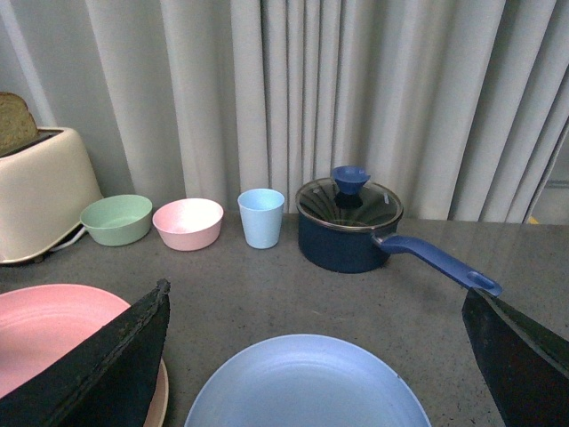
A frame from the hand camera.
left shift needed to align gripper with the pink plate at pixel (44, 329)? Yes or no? Yes
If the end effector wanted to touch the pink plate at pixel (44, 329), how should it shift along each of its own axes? 11.3 inches to the left / 9.7 inches down / 8.3 inches forward
